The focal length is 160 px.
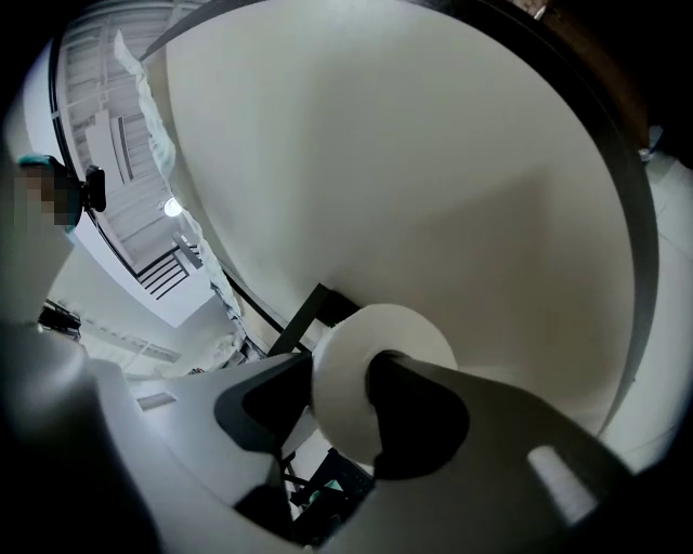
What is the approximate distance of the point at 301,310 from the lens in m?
0.170

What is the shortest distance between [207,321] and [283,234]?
10.463 ft

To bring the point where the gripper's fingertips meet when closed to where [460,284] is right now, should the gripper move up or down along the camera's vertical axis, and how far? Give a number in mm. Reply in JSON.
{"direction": "up", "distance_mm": 46}

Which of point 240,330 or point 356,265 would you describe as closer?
point 356,265

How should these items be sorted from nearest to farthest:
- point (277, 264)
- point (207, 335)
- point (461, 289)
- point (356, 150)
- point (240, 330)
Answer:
point (356, 150) < point (461, 289) < point (277, 264) < point (240, 330) < point (207, 335)

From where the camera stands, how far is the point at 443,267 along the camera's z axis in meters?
0.088

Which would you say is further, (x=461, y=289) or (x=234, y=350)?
(x=234, y=350)

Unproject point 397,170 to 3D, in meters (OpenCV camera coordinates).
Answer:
(0.025, -0.047, 0.066)

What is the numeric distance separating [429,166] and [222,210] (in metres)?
0.306

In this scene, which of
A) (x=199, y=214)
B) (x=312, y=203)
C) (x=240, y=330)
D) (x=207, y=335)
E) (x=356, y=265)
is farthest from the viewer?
(x=207, y=335)

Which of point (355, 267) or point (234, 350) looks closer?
point (355, 267)

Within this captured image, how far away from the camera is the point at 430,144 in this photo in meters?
0.051

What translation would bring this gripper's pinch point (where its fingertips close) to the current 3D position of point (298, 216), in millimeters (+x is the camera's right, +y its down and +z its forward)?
(-31, -100, 25)

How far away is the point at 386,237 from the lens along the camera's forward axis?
9.8 centimetres

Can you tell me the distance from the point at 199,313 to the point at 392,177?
3037 millimetres

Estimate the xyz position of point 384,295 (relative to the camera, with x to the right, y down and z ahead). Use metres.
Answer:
(0.036, 0.020, 0.141)

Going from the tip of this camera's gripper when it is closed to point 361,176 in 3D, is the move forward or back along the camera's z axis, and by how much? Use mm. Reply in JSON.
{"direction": "back", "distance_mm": 28}

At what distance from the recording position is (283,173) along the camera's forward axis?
10.5 centimetres

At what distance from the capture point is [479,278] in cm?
7.8

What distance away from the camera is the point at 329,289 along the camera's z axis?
19.0 centimetres

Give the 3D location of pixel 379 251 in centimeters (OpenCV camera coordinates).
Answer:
(2.4, -1.5, 10.8)

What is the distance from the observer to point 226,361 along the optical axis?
237.6 cm

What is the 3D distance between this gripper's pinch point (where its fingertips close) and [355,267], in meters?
0.067

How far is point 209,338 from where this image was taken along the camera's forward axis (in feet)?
8.025

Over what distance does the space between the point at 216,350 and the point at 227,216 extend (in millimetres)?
3368

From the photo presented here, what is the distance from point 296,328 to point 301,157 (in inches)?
5.92
